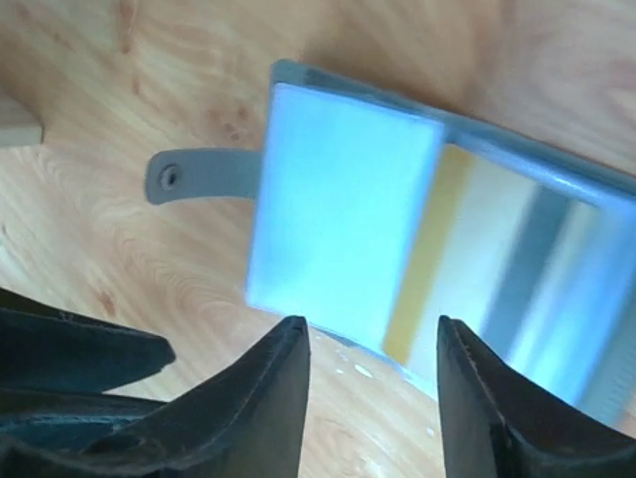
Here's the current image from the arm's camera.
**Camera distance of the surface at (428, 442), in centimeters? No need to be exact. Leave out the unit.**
24

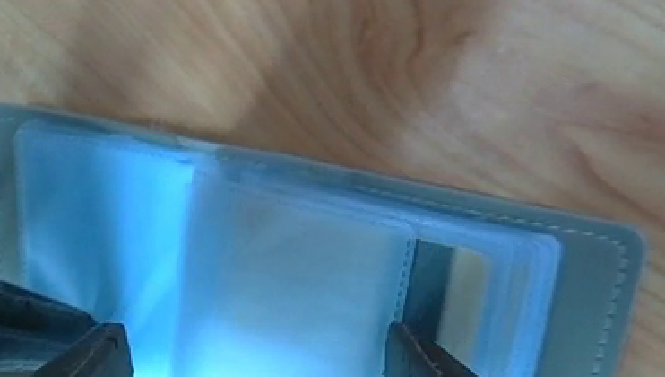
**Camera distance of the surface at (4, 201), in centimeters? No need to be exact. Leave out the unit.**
21

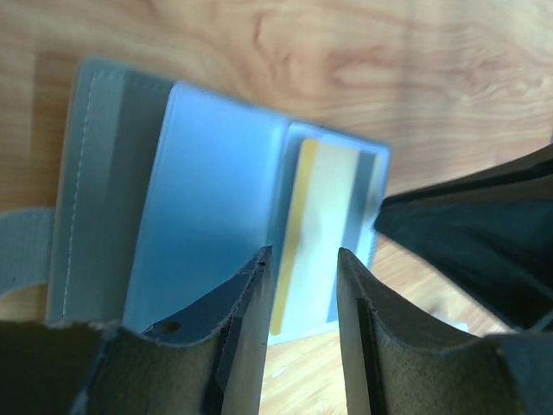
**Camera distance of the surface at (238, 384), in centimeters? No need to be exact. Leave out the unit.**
7

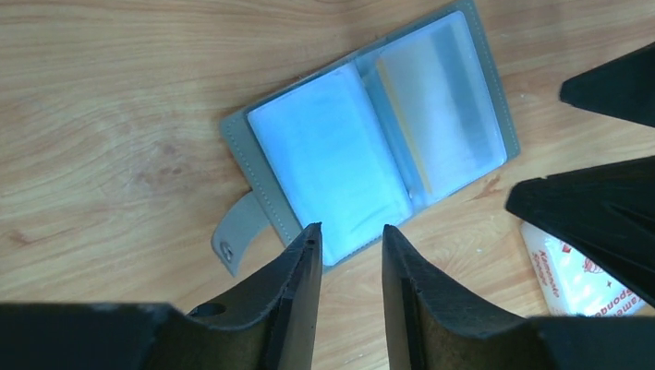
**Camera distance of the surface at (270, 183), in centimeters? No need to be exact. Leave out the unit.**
21

